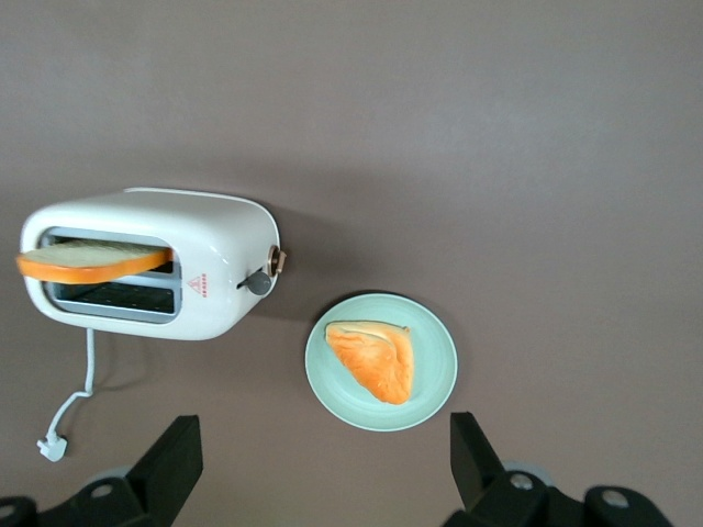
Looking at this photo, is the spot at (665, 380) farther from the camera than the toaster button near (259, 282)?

Yes

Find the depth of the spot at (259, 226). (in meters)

0.486 meters from the camera.

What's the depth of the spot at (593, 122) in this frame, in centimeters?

47.6 centimeters or so.

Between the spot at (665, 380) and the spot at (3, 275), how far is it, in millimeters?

Estimated: 922 millimeters.

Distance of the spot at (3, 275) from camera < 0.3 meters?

No

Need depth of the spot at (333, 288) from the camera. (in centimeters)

The depth is 55.9 centimeters.

